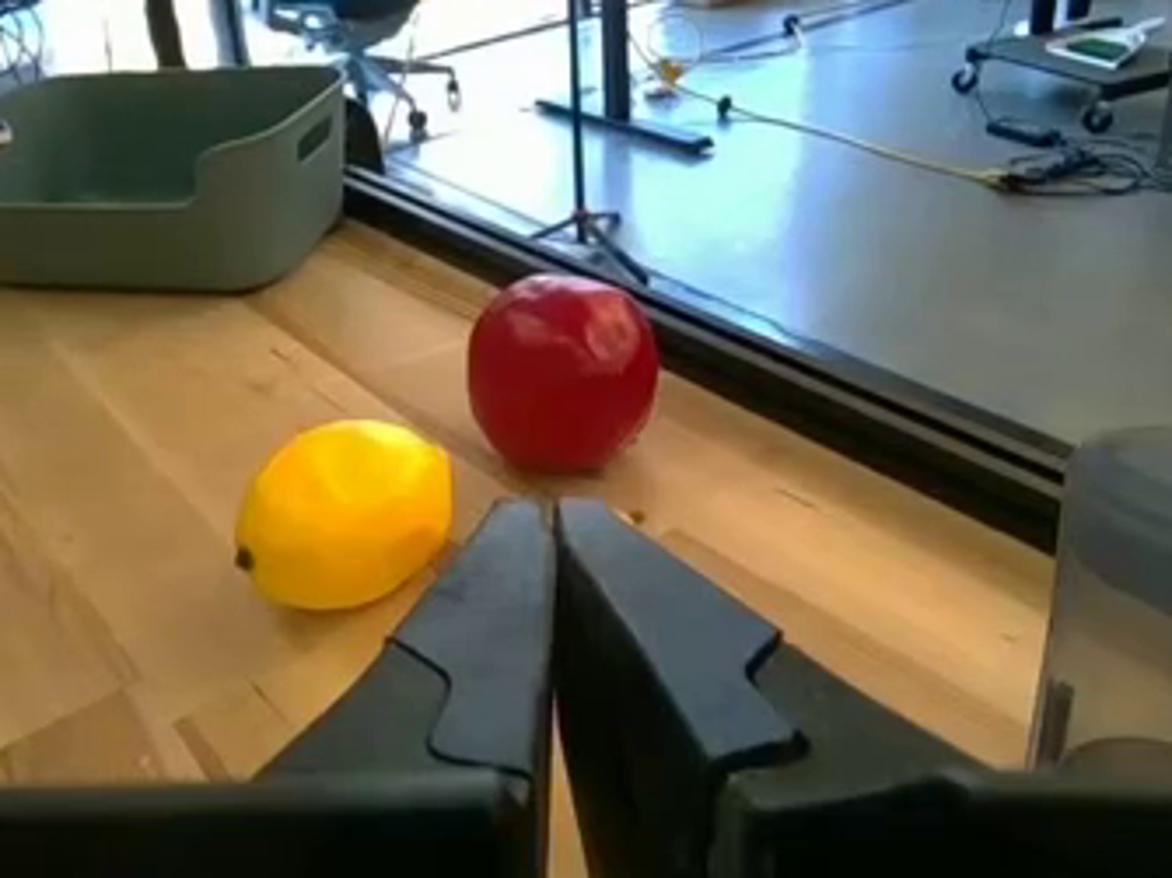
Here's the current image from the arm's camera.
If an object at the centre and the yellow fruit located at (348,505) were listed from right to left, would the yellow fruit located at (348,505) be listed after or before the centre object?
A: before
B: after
B
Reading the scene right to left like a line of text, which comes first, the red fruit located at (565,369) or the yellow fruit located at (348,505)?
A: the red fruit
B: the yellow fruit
A
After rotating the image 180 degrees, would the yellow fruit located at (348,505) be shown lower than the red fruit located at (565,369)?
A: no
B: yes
A
